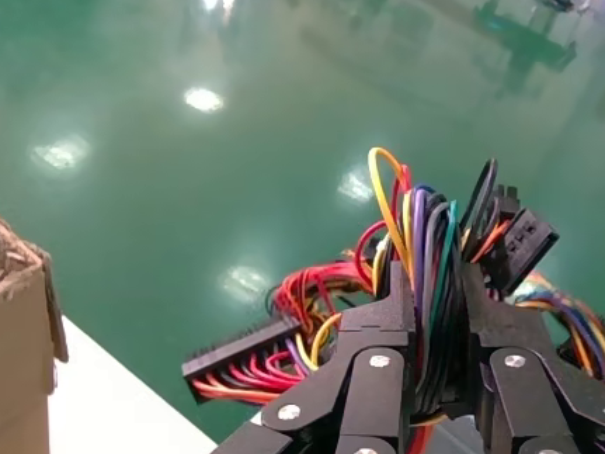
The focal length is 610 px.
**Question:** Which sits in front relative to the camera, the surface at [229, 311] or the surface at [417, 48]? Answer in a sentence.
**Answer:** I'd say the surface at [229, 311].

**Question:** I need to know if the surface at [513, 134] is closer than 2 m to the camera. True or false?
**Answer:** false

**Question:** I want the one farther from the camera, the surface at [17, 37] or the surface at [118, 151]. Tell me briefly.
**Answer:** The surface at [17, 37].

